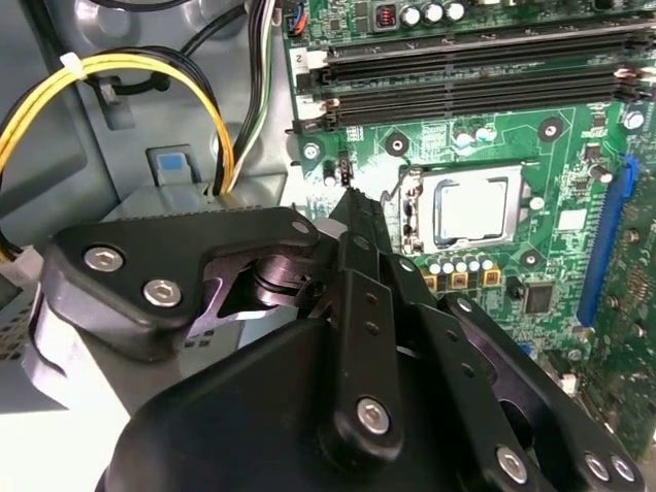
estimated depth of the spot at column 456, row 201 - 0.215 m
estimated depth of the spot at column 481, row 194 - 0.213 m
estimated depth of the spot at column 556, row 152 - 0.205 m
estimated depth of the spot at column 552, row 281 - 0.245 m
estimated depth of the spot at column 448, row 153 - 0.207 m
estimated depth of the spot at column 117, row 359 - 0.068 m
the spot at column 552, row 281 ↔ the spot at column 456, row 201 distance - 0.086 m
